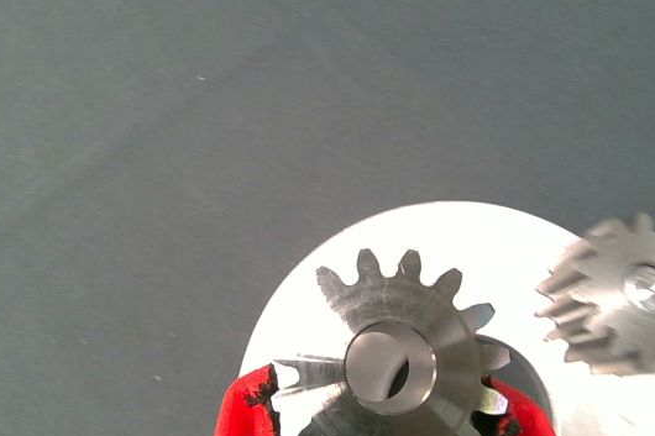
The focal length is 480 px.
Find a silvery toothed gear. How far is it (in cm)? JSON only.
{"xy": [630, 289], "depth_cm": 12.0}
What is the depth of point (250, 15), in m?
0.181
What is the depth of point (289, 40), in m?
0.178
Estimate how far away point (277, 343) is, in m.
0.141
